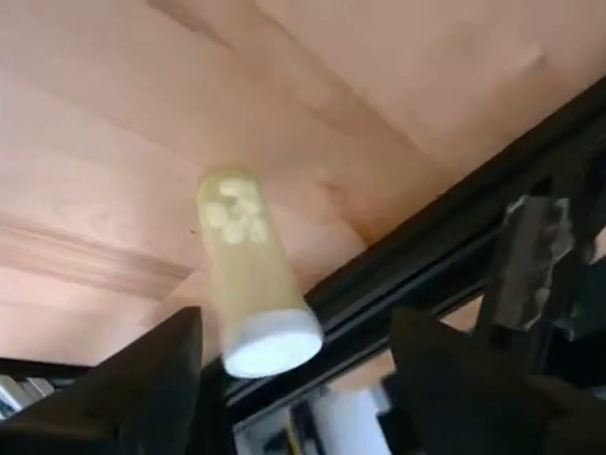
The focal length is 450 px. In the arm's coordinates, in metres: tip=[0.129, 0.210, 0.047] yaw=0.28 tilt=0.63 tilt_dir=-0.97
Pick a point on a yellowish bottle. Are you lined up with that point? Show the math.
Yellowish bottle: at (271, 332)
Spot straight below the gripper: (301, 305)
Gap right in the picture ≈ -0.009 m
Gap up in the picture ≈ -0.003 m
Picture right, in the arm's axes = (cos(yaw), sin(yaw)) = (cos(0.28), sin(0.28)) = (0.961, 0.276)
Picture up, in the arm's axes = (-sin(yaw), cos(yaw)) = (-0.276, 0.961)
Move = gap right · picture right + gap up · picture up = -0.009 · (0.961, 0.276) + (-0.003) · (-0.276, 0.961) = (-0.008, -0.005) m
New position = tip + move = (0.129, 0.210) + (-0.008, -0.005) = (0.121, 0.205) m
Distance to move = √((-0.008)² + (-0.005)²) = 0.009 m
Lined up (within 0.02 m)? 0.009 < 0.02, so yes
